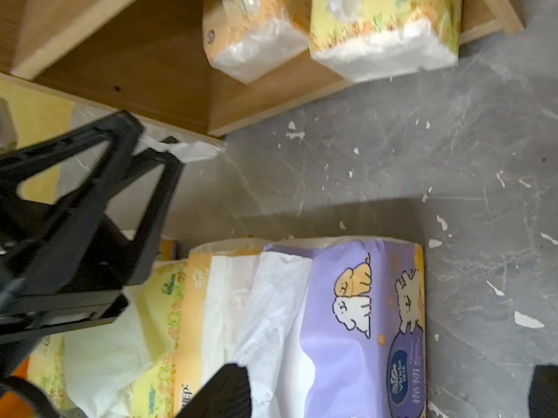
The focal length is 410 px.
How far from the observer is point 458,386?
23.8 centimetres

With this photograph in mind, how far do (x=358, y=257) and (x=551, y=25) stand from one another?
0.588 feet

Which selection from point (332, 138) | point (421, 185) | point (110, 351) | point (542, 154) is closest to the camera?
point (542, 154)

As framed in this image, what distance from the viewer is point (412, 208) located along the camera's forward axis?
27.1 cm

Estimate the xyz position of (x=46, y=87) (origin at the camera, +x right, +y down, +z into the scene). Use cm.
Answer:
(-16.4, -8.6, 34.2)

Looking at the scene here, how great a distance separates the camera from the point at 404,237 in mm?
273

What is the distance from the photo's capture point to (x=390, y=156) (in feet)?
0.945

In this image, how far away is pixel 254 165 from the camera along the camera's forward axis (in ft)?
1.296

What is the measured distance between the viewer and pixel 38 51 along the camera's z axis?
29.1 centimetres

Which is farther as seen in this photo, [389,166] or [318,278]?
[389,166]

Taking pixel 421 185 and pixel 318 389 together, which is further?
pixel 421 185

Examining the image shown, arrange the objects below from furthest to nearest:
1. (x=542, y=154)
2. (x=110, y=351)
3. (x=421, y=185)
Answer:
(x=110, y=351), (x=421, y=185), (x=542, y=154)

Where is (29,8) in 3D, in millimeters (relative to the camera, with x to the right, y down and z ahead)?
(-169, -134, 324)

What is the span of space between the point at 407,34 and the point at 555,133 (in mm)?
103

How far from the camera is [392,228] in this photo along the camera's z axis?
28.1 centimetres

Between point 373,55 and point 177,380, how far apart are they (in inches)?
10.12

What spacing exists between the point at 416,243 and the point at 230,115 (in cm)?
22.0

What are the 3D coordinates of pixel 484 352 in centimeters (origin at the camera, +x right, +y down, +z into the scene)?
(12.0, 7.9, 22.8)

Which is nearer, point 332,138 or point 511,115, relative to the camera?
point 511,115

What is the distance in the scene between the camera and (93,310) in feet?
0.825

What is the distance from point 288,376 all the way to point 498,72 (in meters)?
0.212

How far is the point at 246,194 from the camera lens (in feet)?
1.306

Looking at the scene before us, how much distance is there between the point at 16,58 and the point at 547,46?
1.169ft
